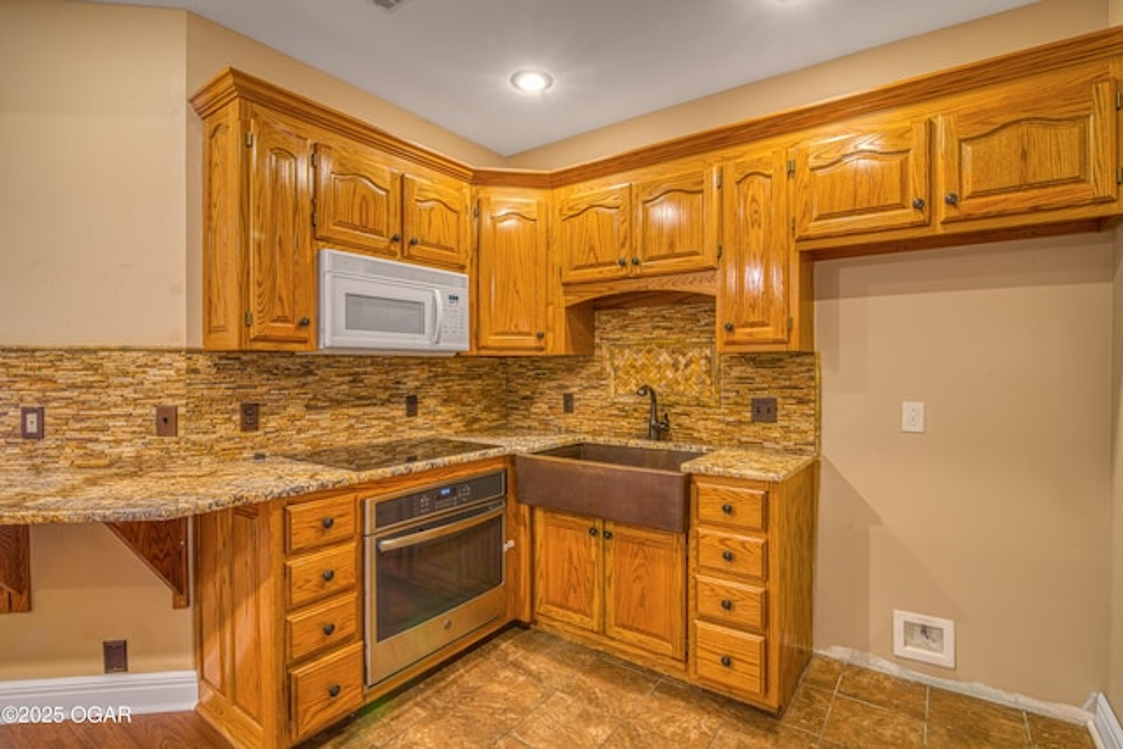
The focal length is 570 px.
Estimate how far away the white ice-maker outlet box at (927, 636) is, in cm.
225.6
